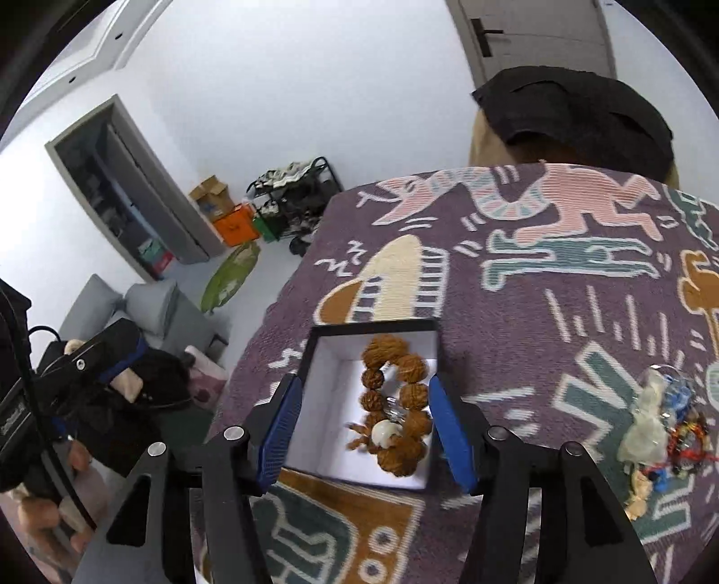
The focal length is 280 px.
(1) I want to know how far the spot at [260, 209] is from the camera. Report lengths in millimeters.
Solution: roughly 1887 millimeters
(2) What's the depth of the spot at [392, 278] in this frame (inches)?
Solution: roughly 12.2 inches
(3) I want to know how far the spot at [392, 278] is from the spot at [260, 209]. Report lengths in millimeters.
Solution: roughly 1911 millimeters
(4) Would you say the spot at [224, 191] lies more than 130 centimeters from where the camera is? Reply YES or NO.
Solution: YES
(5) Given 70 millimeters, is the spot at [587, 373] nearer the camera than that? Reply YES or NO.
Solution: NO
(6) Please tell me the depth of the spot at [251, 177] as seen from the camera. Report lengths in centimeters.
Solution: roughly 189.9 centimeters
